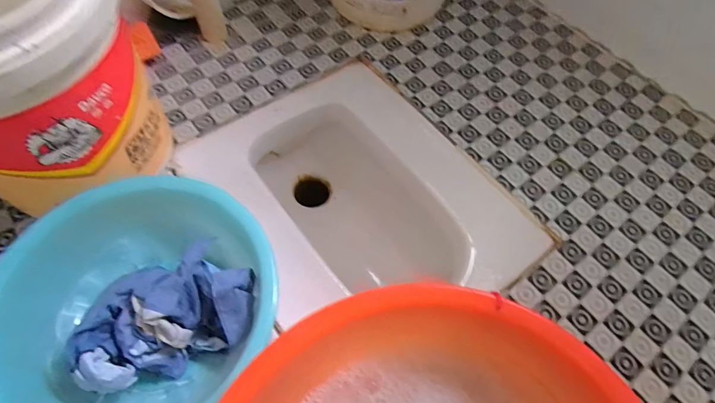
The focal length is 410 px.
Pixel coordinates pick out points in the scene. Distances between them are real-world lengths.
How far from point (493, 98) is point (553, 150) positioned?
14.5cm

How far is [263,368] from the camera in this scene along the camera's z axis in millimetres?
385

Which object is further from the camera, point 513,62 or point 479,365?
point 513,62

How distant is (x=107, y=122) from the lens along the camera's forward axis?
496 millimetres

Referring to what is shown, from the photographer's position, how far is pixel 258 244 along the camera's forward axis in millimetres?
493

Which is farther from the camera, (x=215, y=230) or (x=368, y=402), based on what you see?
(x=215, y=230)

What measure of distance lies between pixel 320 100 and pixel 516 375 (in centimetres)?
54.8

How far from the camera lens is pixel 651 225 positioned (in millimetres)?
636

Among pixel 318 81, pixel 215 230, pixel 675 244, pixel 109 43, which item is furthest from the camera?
pixel 318 81

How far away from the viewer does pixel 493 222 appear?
0.650 m

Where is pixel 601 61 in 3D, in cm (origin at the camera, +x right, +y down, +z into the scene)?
(48.8, -28.0, 81.3)

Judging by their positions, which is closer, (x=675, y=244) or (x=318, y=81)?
(x=675, y=244)

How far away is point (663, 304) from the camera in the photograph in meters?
0.578

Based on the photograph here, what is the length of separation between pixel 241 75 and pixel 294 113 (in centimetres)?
13.5

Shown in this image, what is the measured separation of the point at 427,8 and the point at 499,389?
724 millimetres

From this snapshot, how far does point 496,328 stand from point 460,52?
560 millimetres

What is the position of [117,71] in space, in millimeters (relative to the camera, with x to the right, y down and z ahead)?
(-287, -156, 486)

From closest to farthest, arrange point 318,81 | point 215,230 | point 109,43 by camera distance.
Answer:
point 109,43 < point 215,230 < point 318,81

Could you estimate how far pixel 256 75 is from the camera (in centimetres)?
77.4

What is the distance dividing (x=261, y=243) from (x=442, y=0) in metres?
0.685

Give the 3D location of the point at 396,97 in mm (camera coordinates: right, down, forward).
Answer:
(74, -195, 760)

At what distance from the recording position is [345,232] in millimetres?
827

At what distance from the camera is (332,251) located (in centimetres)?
84.2
